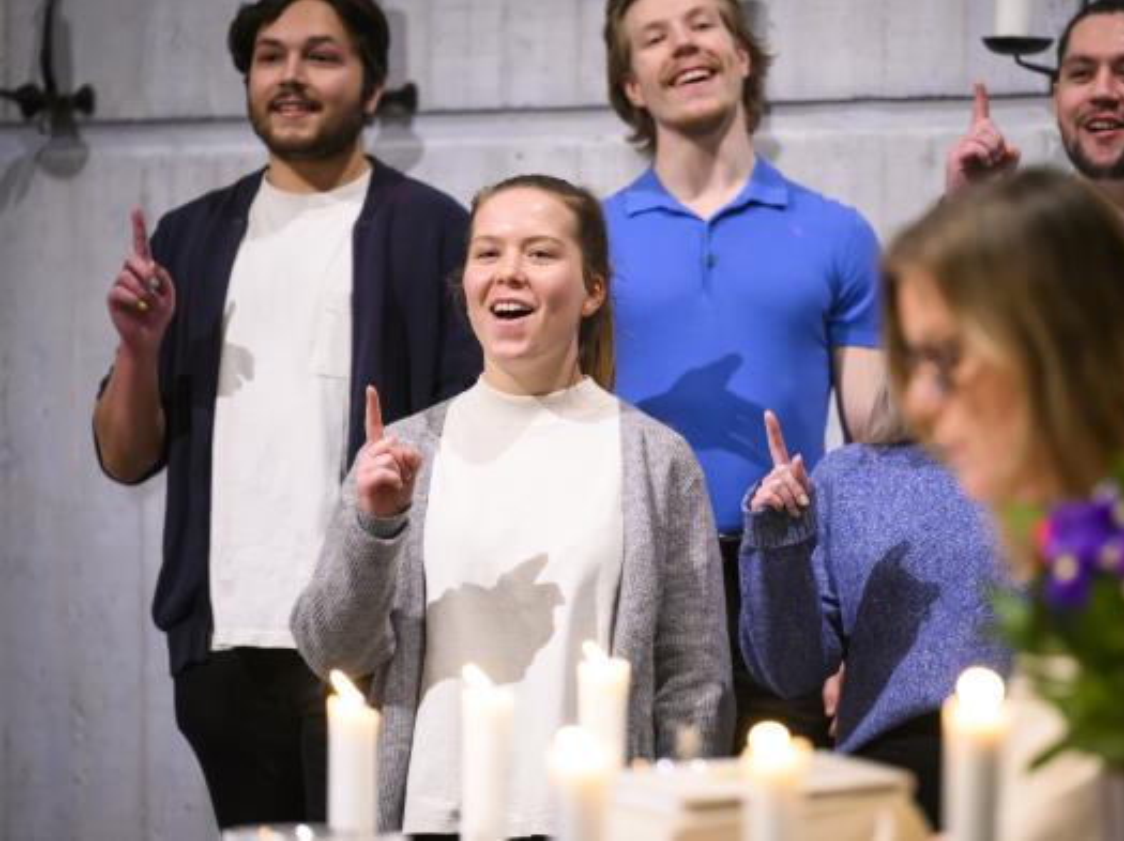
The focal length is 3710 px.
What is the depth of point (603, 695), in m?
3.295
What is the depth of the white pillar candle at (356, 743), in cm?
313.2
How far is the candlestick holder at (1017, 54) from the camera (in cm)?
654.7
